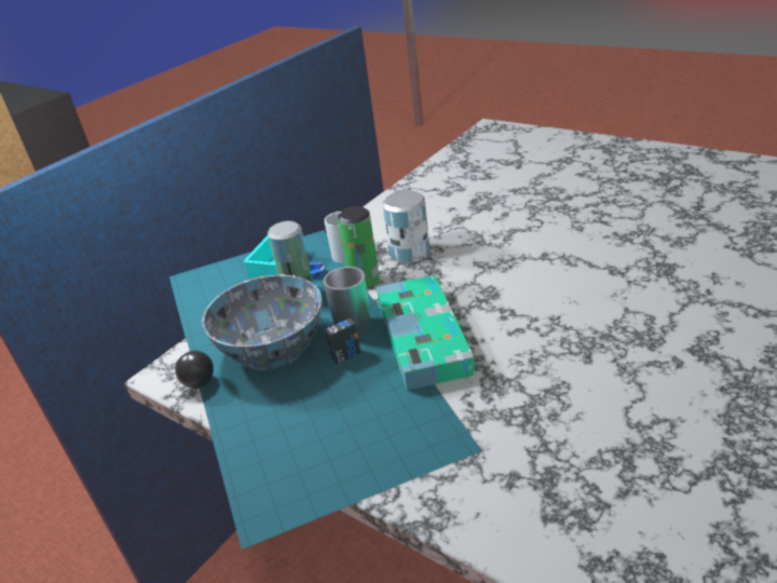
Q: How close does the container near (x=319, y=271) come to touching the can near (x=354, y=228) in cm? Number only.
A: 5.2
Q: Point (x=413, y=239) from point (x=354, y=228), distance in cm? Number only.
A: 13.3
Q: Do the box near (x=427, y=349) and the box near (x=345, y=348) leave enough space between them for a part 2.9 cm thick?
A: Yes.
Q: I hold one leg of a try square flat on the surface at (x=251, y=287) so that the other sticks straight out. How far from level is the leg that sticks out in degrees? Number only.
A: 13
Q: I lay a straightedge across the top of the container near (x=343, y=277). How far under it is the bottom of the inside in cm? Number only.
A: 9.1
